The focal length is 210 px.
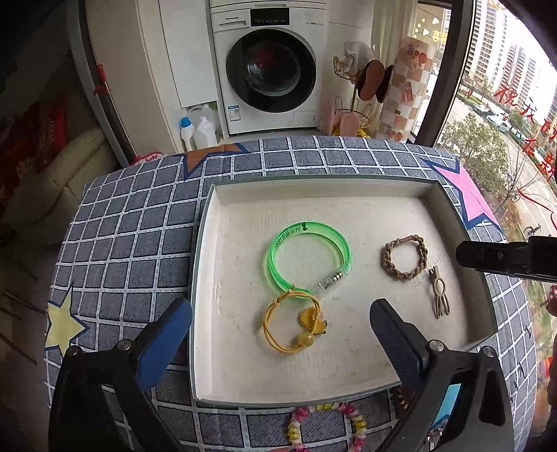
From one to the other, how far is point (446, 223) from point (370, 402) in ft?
0.740

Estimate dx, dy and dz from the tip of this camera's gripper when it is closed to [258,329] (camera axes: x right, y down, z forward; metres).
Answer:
(-0.019, 0.044, 0.041)

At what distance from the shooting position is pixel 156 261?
210mm

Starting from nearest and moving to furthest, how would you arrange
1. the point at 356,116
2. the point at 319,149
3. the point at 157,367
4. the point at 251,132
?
the point at 157,367 < the point at 319,149 < the point at 356,116 < the point at 251,132

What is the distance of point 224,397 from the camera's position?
0.454 feet

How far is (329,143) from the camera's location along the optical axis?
30.9 cm

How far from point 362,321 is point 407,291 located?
5.9cm

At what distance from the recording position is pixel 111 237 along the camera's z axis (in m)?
0.229

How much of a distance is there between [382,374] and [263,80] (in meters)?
1.231

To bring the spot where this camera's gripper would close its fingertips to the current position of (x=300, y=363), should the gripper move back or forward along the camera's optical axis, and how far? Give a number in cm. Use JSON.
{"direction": "forward", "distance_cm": 2.4}

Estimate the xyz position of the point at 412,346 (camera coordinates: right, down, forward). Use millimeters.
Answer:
(50, 41, 63)

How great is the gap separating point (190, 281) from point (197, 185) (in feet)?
0.450

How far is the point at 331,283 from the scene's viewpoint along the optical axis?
183 mm

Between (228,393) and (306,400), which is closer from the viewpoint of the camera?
(306,400)

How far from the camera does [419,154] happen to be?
31.0cm

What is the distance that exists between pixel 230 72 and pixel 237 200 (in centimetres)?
108.1

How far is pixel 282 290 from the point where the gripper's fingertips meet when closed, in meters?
0.061

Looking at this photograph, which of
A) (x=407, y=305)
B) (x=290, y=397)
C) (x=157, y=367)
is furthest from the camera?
(x=407, y=305)

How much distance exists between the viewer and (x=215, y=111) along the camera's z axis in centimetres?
112.2

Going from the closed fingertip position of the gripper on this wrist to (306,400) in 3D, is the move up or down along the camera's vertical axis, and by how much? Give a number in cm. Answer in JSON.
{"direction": "down", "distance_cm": 7.7}

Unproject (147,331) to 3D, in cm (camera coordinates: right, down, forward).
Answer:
(-5.5, 3.9, 7.1)

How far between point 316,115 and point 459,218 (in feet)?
4.145

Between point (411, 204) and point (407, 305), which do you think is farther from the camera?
point (411, 204)

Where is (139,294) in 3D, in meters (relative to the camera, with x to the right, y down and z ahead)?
(-0.153, 0.061, 0.189)

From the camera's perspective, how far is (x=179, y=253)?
0.216 metres

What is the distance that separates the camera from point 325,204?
0.243 meters

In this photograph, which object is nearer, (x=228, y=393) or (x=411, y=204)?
(x=228, y=393)
